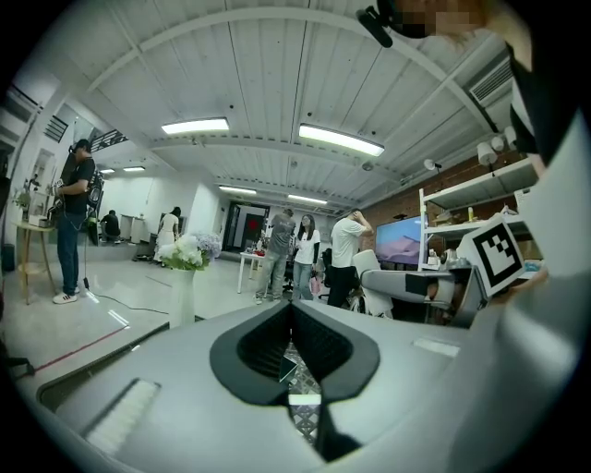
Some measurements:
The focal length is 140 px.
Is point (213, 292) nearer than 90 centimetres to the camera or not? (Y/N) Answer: N
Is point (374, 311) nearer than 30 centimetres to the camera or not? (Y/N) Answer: Y
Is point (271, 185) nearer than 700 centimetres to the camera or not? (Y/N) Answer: Y
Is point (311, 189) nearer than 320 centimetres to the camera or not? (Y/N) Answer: N
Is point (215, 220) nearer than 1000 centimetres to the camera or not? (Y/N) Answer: Y
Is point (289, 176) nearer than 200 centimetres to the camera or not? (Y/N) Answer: N
